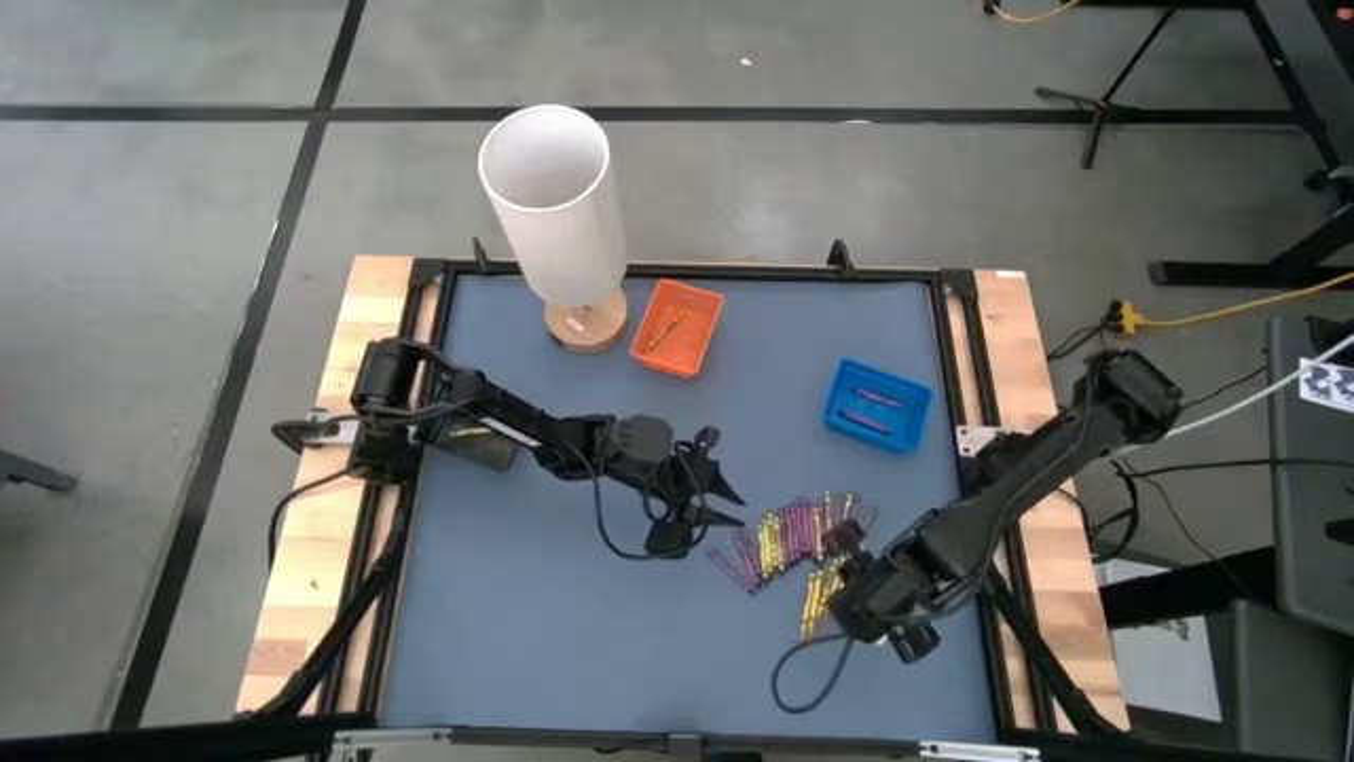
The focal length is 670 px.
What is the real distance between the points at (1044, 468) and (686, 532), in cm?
41.2
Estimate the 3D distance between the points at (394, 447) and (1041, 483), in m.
0.79
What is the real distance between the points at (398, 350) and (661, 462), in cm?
34.9
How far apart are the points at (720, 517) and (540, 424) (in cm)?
27.2
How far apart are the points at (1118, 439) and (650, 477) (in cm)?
51.4
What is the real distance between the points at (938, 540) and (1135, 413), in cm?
23.7
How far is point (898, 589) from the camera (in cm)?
70.3
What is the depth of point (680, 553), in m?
0.84
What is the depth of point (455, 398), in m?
0.71
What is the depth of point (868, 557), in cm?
86.1
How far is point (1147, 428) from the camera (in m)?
0.65
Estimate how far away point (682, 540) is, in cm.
84.8
